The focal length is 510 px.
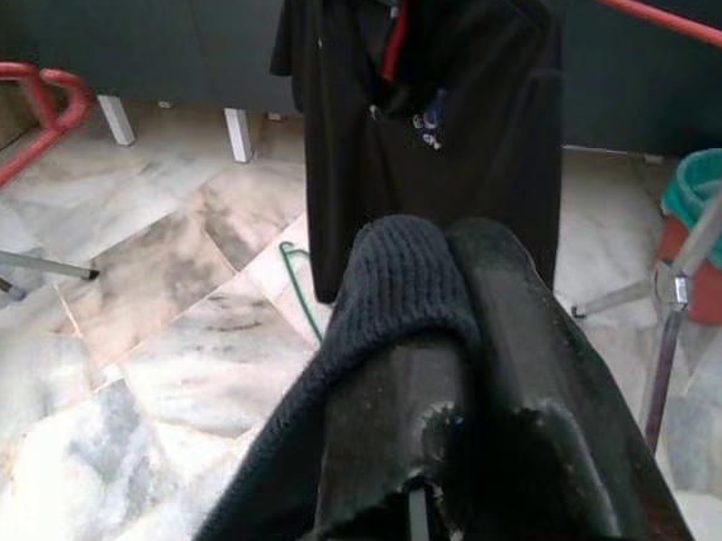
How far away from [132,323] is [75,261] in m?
0.260

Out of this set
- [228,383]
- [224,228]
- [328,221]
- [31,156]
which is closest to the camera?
[31,156]

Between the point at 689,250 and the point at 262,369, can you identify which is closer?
the point at 689,250

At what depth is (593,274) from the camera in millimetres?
1072

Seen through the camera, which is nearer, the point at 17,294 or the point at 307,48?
the point at 307,48

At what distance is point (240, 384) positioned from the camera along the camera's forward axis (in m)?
0.931

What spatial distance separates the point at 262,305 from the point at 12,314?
0.521 m

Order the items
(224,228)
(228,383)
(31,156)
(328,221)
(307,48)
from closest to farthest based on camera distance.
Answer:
(31,156), (307,48), (328,221), (228,383), (224,228)

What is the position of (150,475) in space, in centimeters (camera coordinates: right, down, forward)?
(-33.8, 32.9, 83.0)

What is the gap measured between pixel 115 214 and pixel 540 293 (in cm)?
136.4

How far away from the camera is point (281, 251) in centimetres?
115.4

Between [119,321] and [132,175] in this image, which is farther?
[132,175]

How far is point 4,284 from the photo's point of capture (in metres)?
1.070

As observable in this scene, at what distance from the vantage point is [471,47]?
0.361 m

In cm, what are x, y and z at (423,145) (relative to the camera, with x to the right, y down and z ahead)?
(5.8, -11.5, 46.9)

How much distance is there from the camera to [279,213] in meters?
1.248

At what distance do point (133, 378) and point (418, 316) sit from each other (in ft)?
3.289

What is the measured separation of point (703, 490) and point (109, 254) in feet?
4.006

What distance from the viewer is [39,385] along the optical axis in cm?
94.8

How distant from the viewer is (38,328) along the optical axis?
103.6 centimetres

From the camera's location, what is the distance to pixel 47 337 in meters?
1.020

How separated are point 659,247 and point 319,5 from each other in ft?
2.998

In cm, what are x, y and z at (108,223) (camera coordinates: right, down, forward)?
(-61.3, -11.4, 125.0)
